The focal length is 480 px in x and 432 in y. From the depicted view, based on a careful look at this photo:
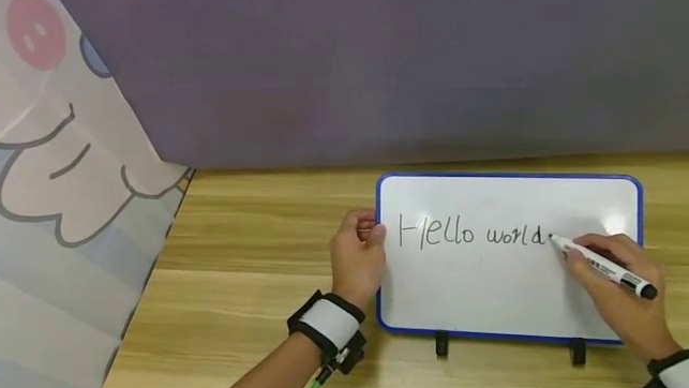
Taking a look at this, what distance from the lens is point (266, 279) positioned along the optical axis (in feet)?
2.241

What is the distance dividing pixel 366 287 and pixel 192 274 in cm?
30.3

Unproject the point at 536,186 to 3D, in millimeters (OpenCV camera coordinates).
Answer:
(222, -10, 551)

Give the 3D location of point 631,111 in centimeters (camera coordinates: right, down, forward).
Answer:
(38.2, -12.0, 61.5)

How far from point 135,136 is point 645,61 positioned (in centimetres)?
67.2

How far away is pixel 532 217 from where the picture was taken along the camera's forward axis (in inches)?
21.98

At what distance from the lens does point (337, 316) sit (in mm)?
481

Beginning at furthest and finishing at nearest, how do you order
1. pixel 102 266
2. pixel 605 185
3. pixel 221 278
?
pixel 221 278
pixel 102 266
pixel 605 185

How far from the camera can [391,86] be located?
23.29 inches

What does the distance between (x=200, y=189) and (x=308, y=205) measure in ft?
0.608

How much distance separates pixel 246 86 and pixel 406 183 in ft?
0.796

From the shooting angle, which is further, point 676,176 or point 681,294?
point 676,176

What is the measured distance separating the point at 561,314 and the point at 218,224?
1.602ft

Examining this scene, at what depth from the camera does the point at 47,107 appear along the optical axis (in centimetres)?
51.4

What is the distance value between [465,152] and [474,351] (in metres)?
0.295

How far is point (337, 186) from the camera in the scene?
780 millimetres

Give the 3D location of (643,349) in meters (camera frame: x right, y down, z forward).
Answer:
(0.272, 0.155, 0.451)

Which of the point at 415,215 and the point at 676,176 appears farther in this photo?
the point at 676,176

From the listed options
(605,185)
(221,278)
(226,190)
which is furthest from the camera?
(226,190)

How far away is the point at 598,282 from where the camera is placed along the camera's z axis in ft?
1.561

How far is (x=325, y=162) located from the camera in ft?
2.457

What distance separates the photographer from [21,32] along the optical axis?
0.475m

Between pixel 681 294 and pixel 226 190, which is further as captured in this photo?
pixel 226 190
